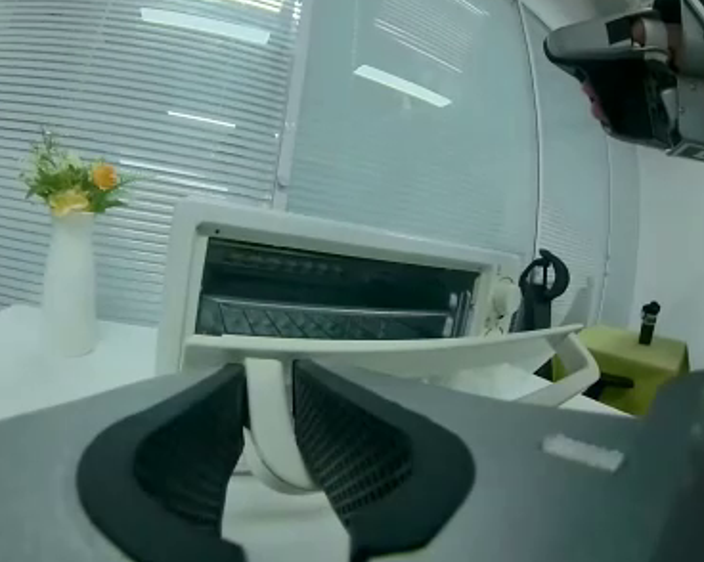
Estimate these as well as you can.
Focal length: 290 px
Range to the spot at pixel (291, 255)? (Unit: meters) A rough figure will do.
Around 0.25m
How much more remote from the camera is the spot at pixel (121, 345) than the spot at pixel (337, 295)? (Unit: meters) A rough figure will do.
Around 0.11m
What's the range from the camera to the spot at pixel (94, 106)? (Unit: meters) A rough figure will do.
Around 0.38m
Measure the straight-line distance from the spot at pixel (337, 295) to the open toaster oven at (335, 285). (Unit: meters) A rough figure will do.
Around 0.01m
